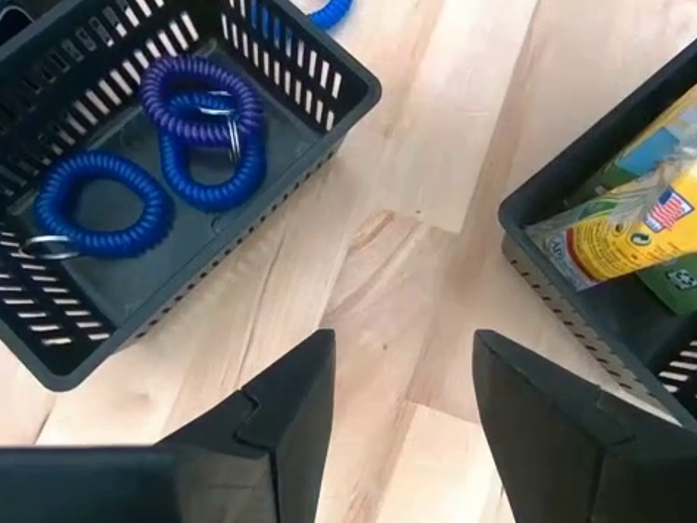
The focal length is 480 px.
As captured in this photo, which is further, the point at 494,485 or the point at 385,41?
the point at 385,41

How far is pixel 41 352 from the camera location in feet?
0.521

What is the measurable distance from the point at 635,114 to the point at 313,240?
14.3 centimetres

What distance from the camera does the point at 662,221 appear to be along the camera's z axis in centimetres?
13.9

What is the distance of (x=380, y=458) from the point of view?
0.201 metres

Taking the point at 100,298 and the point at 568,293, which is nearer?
the point at 568,293

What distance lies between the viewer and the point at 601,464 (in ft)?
0.195

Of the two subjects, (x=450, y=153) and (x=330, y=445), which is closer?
(x=330, y=445)

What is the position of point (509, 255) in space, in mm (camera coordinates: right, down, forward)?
(72, -3, 212)

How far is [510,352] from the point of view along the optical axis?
0.091 m

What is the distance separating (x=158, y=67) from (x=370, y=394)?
6.93 inches

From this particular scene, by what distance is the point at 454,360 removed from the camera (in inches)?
8.29

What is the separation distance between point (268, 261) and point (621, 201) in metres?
0.144

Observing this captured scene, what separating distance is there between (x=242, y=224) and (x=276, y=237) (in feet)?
0.175

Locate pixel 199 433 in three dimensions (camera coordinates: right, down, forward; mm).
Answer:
(-19, 22, 61)

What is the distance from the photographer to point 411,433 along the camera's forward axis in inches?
8.02

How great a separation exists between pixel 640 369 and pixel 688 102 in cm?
8.7

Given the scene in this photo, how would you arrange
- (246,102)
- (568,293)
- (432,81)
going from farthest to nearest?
(432,81) > (246,102) > (568,293)

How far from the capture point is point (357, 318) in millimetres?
214

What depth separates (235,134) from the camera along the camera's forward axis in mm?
211

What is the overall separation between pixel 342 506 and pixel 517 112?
20.1 cm

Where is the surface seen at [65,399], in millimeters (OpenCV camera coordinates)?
(-120, 59, 205)

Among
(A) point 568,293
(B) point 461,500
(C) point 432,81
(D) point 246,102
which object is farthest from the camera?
(C) point 432,81
